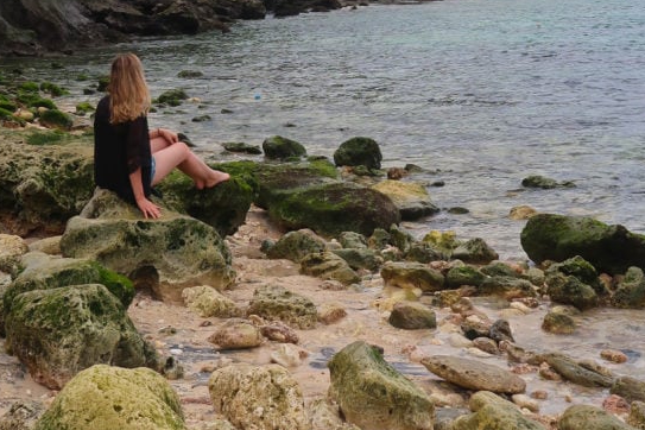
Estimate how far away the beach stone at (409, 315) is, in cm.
669.1
